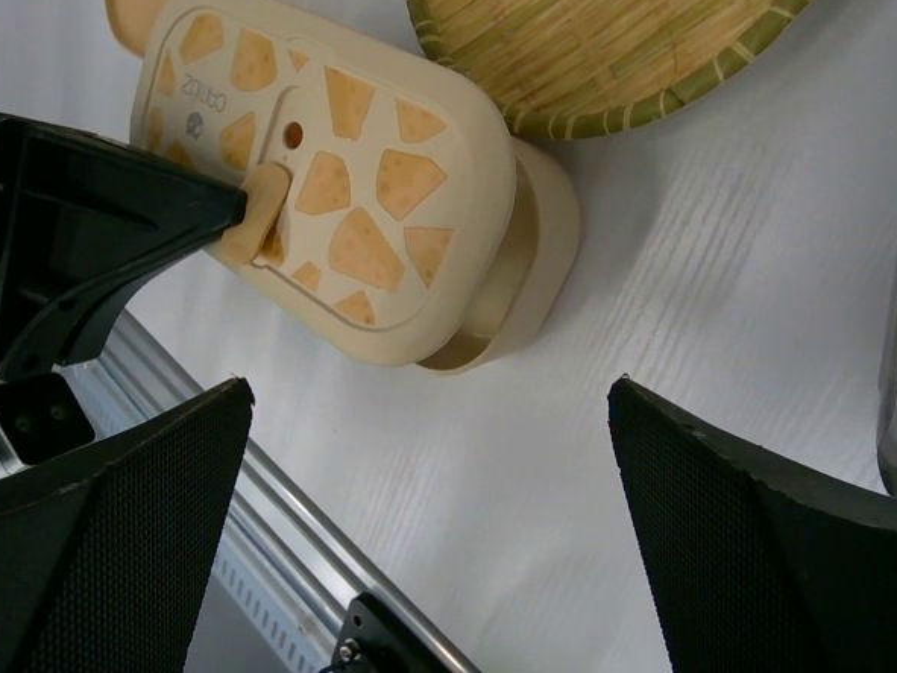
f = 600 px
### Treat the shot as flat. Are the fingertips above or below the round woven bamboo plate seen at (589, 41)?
Below

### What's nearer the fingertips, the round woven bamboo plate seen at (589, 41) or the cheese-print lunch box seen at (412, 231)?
The cheese-print lunch box

